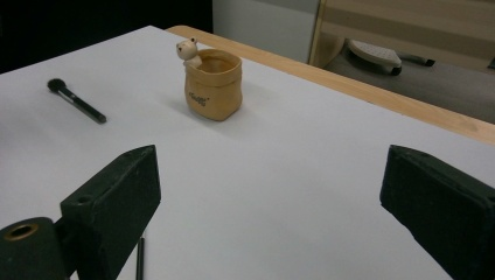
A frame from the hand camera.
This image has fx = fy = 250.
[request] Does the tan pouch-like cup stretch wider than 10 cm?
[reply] no
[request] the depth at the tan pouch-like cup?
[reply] 33.1 cm from the camera.
